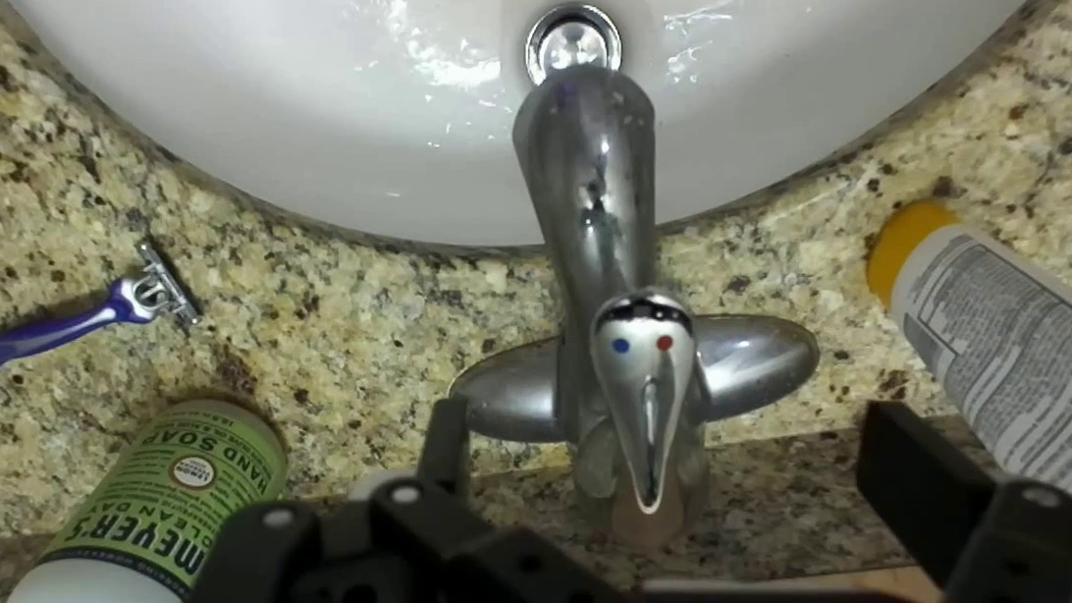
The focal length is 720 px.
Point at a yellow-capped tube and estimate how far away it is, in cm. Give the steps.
Position in the image: (1036, 365)
Edges: (977, 436), (1070, 288)
Size in pixels = sqrt((1070 - 977)**2 + (436 - 288)**2) = 175 px
Physical size ~ 4.8 cm
Depth = focal length * physical size / size in pixels = 720 * 4.8 / 175 = 19.7 cm
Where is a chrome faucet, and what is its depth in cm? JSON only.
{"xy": [594, 180], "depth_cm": 20.1}
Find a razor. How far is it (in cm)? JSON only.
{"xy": [53, 332], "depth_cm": 29.4}
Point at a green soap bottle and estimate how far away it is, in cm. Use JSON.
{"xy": [173, 502], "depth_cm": 27.5}
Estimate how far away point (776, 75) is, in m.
0.26
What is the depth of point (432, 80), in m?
0.27
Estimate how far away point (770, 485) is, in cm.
30.7
